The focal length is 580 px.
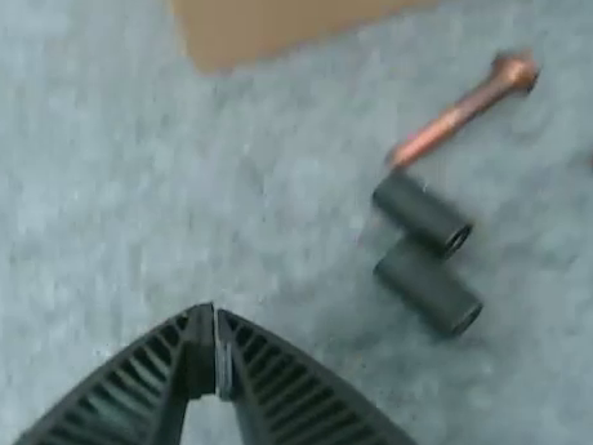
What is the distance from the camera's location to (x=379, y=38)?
285mm

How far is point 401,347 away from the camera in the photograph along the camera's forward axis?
19.9 centimetres

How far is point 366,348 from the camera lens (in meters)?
0.200

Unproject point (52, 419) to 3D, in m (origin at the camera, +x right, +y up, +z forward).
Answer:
(-0.038, -0.031, 0.089)

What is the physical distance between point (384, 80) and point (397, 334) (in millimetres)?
123

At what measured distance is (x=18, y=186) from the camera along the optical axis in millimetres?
251

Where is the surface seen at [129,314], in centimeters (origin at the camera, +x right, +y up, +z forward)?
(-6.2, -3.4, 21.3)

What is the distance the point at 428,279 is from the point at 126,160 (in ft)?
0.461

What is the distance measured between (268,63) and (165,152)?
6.9 cm

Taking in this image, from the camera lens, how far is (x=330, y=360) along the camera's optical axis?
0.198 m

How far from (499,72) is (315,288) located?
4.78 inches

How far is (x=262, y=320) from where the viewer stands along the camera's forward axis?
0.682 feet

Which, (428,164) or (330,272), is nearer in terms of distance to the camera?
(330,272)

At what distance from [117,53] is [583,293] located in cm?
23.8

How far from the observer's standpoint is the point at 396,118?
0.256 m

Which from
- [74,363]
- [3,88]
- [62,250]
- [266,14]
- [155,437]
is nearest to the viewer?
[155,437]

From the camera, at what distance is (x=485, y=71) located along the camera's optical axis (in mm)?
267

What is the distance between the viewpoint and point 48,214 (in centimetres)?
24.1

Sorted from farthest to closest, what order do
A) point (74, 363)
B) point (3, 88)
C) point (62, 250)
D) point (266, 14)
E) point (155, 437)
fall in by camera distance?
point (3, 88) → point (266, 14) → point (62, 250) → point (74, 363) → point (155, 437)

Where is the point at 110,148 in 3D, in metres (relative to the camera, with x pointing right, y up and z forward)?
(-0.085, 0.034, 0.259)

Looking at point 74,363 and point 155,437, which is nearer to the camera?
point 155,437

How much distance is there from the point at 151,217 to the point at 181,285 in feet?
0.117

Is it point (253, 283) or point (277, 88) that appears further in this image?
point (277, 88)
